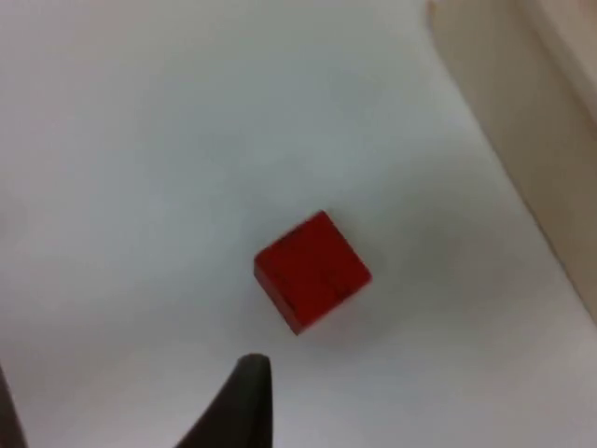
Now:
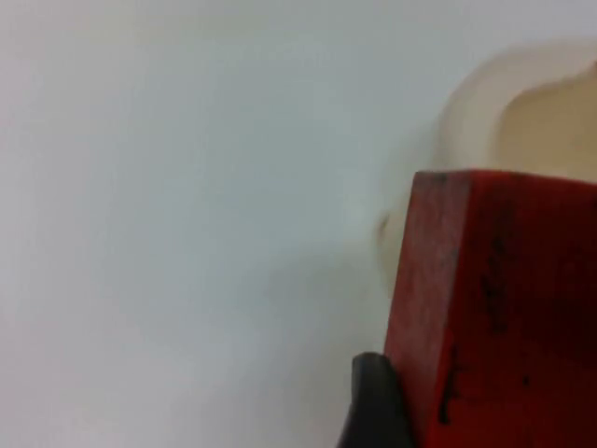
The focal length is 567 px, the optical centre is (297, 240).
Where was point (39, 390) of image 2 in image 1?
[154, 174]
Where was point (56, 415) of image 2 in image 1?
[173, 193]
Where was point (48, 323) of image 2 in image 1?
[151, 118]
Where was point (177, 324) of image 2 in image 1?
[263, 110]
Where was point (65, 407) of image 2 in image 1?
[179, 186]
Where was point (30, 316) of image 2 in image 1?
[133, 113]
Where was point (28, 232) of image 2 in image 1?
[116, 40]
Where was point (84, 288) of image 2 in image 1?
[175, 85]
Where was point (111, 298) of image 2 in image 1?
[200, 92]
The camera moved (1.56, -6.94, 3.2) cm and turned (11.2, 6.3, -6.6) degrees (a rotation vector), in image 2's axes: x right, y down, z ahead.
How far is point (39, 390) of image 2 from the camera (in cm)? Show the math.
Same point in image 1: (154, 174)
Lens distortion: small
Corrected for the turn = (154, 174) rotated by (-11.2, -6.3, 6.6) degrees = (89, 265)
Shift in y = 265 - 390 = -125 px
Pixels from centre = 265 - 240 = 25 px
Depth = (focal length × move down - pixels from centre × move ahead) / shift = (567 × (-6.94) - 25 × 3.2) / (-125) = (-3934.98 - 80) / (-125) = -4014.98 / (-125) = 32.1 cm
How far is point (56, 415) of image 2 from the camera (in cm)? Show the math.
Same point in image 1: (173, 193)
Lens distortion: small
Corrected for the turn = (173, 193) rotated by (-11.2, -6.3, 6.6) degrees = (106, 286)
Shift in y = 286 - 415 = -129 px
Pixels from centre = 286 - 240 = 46 px
Depth = (focal length × move down - pixels from centre × move ahead) / shift = (567 × (-6.94) - 46 × 3.2) / (-129) = (-3934.98 - 147.2) / (-129) = -4082.18 / (-129) = 31.6 cm
